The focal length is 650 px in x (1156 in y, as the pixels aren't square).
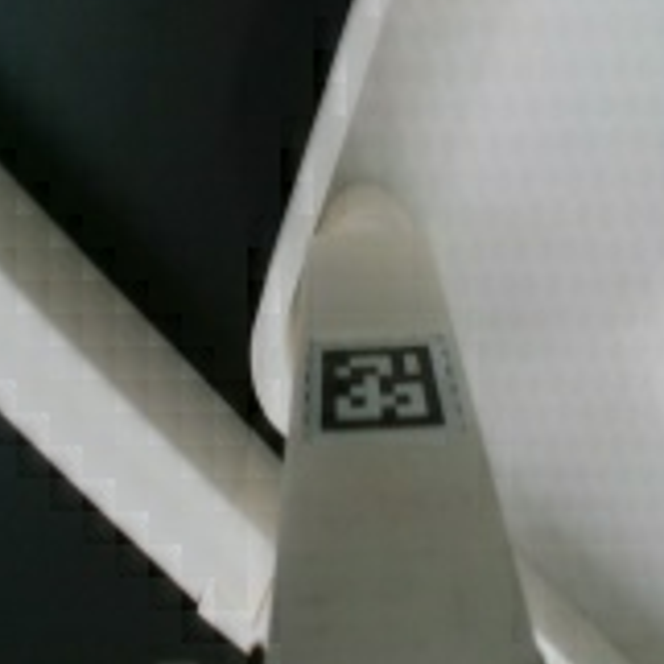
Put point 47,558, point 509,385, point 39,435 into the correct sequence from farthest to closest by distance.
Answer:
point 47,558 → point 509,385 → point 39,435

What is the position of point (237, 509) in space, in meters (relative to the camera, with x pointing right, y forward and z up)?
(-0.026, 0.177, -0.027)

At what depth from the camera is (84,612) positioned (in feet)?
0.719

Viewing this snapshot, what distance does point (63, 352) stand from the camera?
0.169m

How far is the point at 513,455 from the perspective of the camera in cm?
19.9

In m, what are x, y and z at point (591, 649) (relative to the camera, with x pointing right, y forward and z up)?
(0.083, 0.204, -0.057)

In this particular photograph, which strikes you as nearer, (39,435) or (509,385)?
(39,435)

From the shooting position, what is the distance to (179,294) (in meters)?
0.196

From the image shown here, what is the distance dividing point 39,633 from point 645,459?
0.653 ft

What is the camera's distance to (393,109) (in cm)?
18.1

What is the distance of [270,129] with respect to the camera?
186mm

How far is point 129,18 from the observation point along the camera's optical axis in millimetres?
182

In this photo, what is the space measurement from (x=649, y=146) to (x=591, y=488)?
0.060 meters

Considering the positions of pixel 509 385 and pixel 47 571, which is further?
pixel 47 571

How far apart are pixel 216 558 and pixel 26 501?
0.075 m

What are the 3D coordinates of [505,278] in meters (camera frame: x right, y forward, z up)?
(0.050, 0.188, 0.009)

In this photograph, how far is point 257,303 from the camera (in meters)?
0.195

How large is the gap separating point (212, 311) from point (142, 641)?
0.237ft

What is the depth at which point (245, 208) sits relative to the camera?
0.624 feet

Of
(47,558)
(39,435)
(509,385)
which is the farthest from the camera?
(47,558)

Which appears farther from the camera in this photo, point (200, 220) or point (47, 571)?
point (47, 571)

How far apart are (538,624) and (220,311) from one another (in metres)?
0.110

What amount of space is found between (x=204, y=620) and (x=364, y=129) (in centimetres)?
10.6
